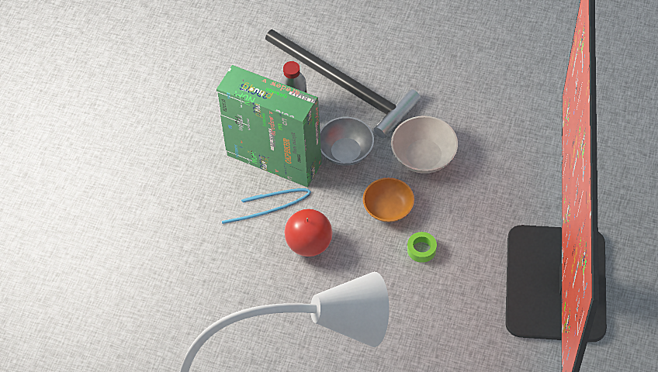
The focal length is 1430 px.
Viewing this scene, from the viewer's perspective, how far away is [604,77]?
271.0 cm

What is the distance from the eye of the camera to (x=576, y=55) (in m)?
2.312

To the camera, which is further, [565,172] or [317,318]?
[565,172]

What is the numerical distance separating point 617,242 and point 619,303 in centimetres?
12.1

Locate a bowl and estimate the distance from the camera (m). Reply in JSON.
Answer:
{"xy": [346, 140], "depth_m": 2.641}

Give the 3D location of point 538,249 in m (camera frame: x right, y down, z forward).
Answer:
(0.366, 0.111, 2.498)

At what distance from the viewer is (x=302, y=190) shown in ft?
8.478

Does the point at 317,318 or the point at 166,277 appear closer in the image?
the point at 317,318

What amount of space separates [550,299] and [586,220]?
452mm

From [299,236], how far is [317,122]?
0.673ft

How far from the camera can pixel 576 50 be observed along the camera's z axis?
2.304 m

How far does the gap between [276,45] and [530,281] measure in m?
0.690

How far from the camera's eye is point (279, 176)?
2.606 metres

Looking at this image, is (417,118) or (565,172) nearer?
(565,172)

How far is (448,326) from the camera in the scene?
7.980 ft

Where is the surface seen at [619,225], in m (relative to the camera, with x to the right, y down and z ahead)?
(0.515, 0.071, 2.531)

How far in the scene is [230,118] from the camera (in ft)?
8.264

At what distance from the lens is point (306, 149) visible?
2.500 m
